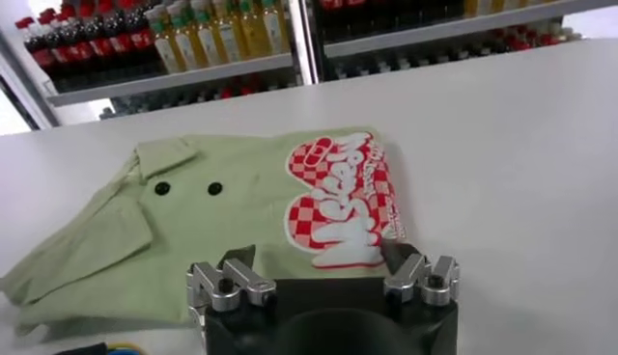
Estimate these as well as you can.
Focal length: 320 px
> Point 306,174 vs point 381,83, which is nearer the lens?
Point 306,174.
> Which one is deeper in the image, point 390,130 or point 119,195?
Point 390,130.
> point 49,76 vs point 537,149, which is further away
Point 49,76.
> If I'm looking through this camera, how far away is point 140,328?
22.3 cm.
